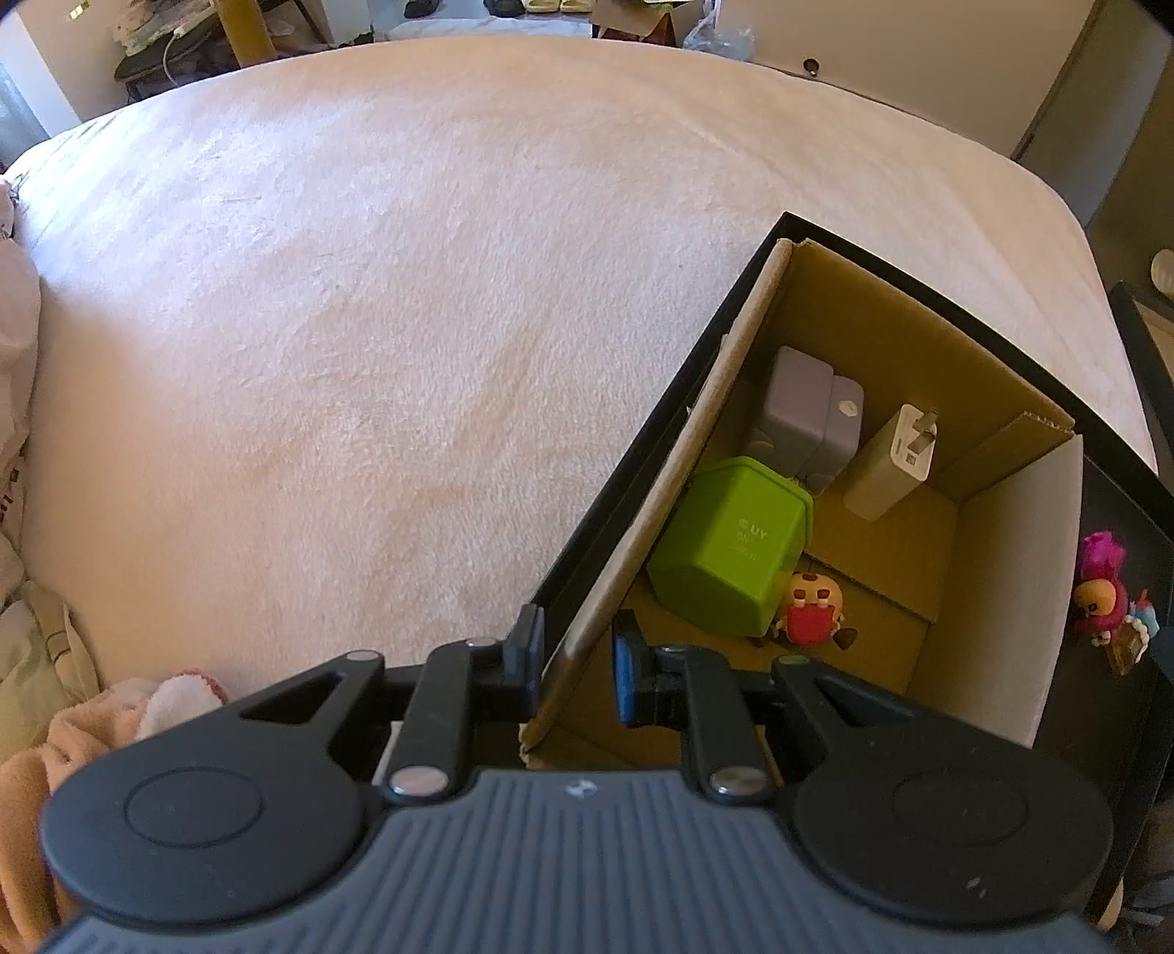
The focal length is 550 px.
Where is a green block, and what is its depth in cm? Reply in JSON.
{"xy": [723, 561], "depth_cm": 16.5}
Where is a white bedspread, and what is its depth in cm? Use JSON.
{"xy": [368, 310], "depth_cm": 26.4}
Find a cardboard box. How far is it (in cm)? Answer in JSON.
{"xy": [955, 584], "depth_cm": 19.3}
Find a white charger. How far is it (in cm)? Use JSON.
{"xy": [890, 465], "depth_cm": 18.3}
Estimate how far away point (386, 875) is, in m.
0.043
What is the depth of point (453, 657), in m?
0.090
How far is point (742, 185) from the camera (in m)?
0.303
